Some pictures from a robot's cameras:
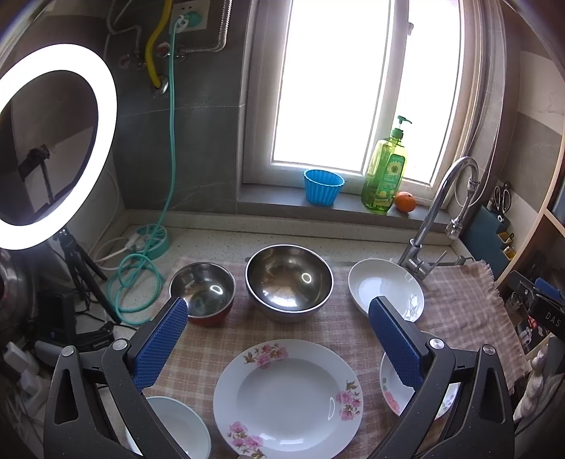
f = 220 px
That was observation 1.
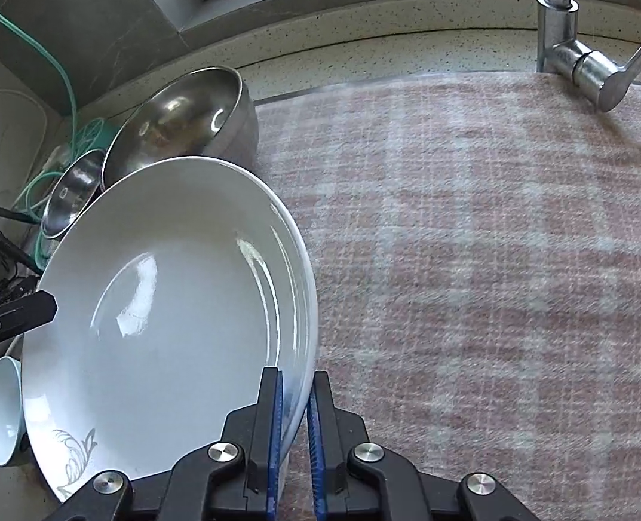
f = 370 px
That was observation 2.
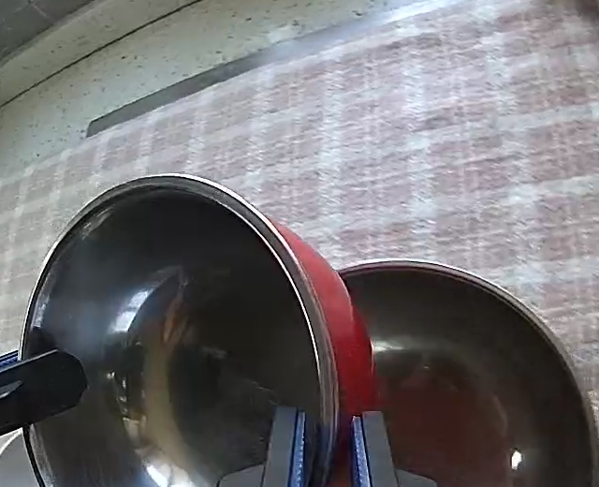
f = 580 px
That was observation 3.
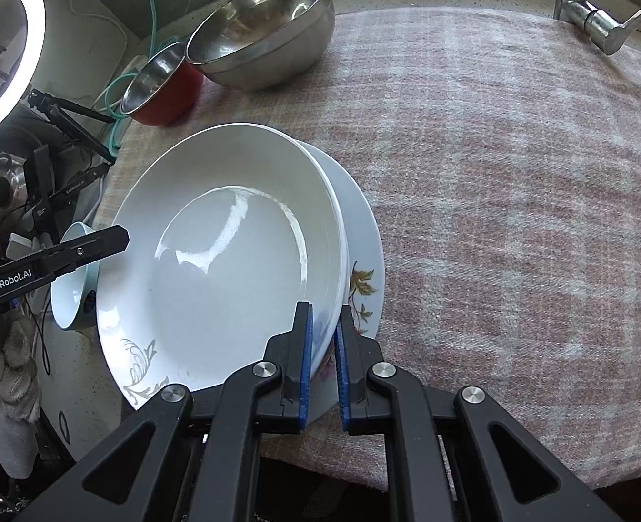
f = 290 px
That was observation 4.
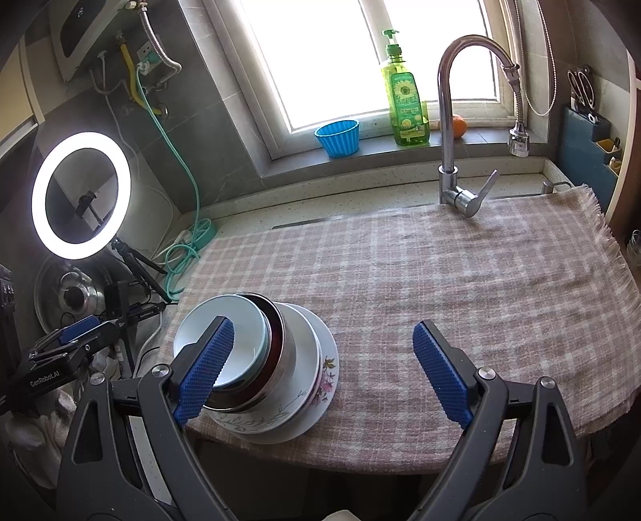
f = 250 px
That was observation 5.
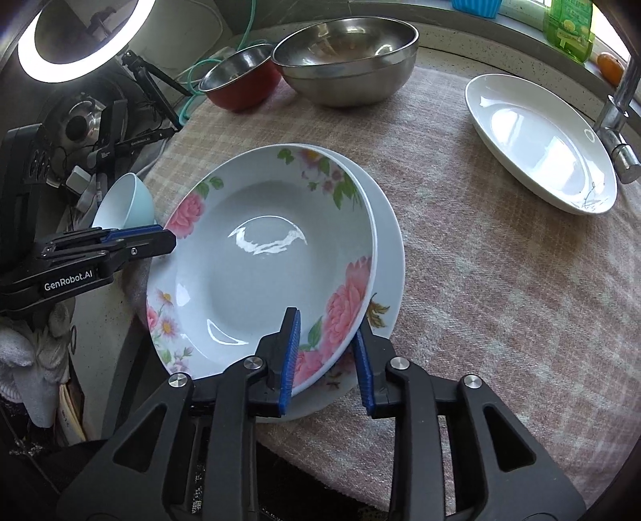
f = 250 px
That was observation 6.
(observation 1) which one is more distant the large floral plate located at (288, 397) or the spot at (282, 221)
The spot at (282, 221)
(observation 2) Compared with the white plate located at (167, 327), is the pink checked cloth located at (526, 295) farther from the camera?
Yes
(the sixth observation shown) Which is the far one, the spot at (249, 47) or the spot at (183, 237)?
The spot at (249, 47)
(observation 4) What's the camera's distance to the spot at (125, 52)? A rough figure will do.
About 17 in
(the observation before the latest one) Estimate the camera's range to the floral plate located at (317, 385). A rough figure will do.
About 9 in
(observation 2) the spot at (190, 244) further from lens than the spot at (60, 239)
No
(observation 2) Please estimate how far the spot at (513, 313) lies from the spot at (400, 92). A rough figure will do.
About 8 in
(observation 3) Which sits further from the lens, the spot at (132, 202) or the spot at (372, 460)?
The spot at (132, 202)
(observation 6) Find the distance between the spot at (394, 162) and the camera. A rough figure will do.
About 7 in
